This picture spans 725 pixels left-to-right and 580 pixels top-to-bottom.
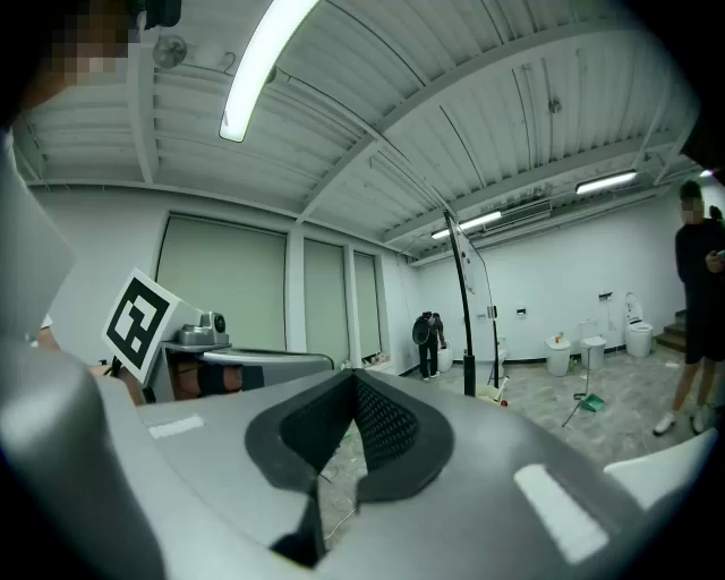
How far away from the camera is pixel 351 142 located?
1413 mm

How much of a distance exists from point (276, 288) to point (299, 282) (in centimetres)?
33.5

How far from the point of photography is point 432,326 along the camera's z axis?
2933 mm

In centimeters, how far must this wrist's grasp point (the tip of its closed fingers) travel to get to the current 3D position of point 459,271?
64.8

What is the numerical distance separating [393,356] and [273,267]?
2.72 m

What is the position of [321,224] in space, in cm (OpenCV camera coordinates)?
(-62.8, -97.3, 256.7)

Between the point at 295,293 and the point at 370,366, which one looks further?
the point at 370,366

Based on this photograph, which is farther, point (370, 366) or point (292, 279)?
point (370, 366)

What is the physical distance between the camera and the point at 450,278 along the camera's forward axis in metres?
3.88

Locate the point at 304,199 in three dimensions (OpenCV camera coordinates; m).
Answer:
(-0.800, -1.221, 2.192)

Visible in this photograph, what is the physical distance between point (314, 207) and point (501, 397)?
250.8 centimetres

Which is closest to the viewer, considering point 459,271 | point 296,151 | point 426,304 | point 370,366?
point 459,271

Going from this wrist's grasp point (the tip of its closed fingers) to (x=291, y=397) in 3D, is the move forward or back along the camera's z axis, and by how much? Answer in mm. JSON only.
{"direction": "back", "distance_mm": 38}

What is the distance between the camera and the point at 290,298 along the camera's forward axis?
2183mm

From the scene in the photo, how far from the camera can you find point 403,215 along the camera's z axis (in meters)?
2.83

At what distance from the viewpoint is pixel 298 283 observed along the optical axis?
230.3cm

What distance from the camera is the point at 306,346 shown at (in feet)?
7.21

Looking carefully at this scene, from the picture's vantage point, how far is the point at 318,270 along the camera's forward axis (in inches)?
106.96

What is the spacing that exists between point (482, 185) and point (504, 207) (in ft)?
2.95

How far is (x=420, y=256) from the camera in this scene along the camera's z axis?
4465 millimetres

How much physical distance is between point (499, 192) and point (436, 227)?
1.39 metres

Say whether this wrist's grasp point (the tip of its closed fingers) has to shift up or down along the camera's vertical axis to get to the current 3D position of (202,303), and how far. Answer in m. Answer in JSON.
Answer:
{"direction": "down", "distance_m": 0.139}

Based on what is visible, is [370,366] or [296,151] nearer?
[296,151]

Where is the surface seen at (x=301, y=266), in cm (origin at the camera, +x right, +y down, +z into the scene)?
(-85.0, -28.7, 237.5)

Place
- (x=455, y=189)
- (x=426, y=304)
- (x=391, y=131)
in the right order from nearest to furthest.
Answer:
1. (x=391, y=131)
2. (x=455, y=189)
3. (x=426, y=304)

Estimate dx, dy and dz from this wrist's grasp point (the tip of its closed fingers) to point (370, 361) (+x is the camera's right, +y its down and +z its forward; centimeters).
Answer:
(19.2, 136.2, 295.3)

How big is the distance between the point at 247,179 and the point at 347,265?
78.58 inches
